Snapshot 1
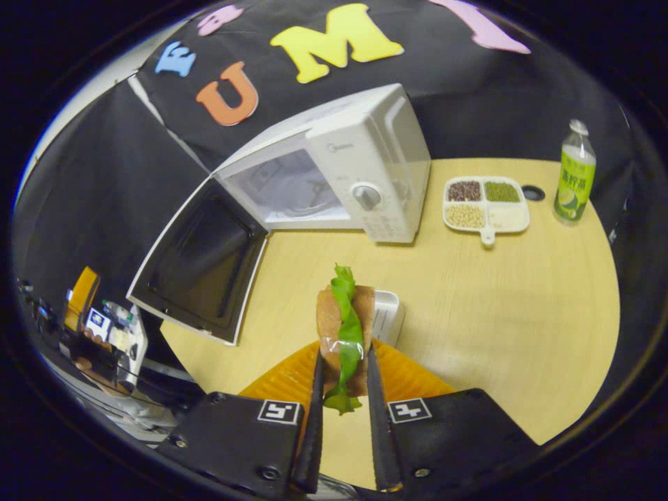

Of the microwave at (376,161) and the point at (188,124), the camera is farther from the point at (188,124).
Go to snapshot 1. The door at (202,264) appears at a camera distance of 423 millimeters.
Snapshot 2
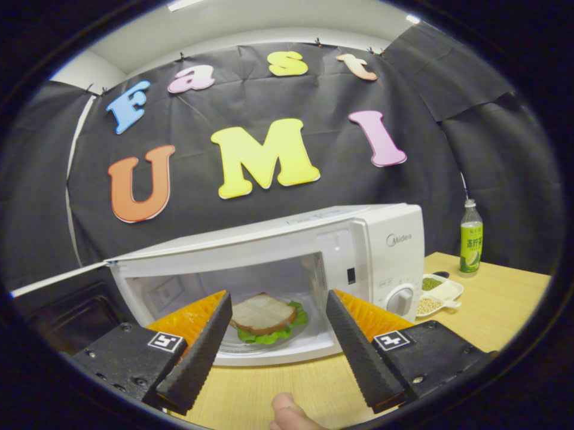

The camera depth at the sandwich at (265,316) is 315 millimeters.
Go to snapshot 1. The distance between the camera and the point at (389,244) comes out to 397 millimeters.
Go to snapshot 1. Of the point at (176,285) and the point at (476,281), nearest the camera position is the point at (476,281).
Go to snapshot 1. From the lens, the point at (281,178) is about 657 millimeters away.
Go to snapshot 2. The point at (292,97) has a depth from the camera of 671 millimeters.
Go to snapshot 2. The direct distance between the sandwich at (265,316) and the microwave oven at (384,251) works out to 256 millimeters.
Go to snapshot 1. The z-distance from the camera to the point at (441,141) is 540 millimeters.
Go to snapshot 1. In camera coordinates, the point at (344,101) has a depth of 339 millimeters.
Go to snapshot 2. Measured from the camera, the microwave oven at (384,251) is 197 millimeters away.
